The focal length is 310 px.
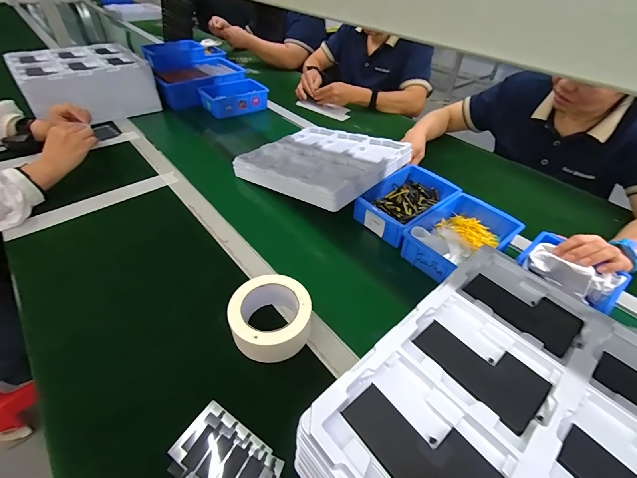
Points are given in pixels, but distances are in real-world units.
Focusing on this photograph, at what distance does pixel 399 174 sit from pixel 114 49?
1.09 m

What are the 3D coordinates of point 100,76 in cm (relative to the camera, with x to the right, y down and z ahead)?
(-63.7, -47.4, 91.4)

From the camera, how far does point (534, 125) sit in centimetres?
78.5

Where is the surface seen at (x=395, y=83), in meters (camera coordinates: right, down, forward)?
(0.272, -0.547, 1.102)

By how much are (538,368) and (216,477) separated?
337 millimetres

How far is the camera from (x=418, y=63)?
1061 mm

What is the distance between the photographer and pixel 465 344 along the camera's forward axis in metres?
0.31

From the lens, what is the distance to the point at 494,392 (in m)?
0.27

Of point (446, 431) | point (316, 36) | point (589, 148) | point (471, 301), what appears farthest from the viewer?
point (316, 36)

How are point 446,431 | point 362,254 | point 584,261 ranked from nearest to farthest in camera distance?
point 446,431
point 584,261
point 362,254

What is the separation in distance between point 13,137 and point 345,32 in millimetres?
1155

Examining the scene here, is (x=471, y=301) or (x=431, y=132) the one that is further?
(x=431, y=132)

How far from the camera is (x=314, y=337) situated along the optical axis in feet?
1.48

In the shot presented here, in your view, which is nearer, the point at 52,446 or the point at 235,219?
the point at 52,446

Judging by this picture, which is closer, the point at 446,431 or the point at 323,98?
the point at 446,431

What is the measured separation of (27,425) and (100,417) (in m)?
0.89

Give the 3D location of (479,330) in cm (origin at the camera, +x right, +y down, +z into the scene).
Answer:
(16.2, 9.2, 31.5)

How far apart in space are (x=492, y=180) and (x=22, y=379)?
1.13 m

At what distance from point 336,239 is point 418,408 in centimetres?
43.5

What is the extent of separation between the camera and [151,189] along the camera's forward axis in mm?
702

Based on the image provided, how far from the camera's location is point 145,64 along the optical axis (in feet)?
3.09

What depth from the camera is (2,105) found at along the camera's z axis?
0.87 m

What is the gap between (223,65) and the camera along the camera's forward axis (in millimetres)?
1113
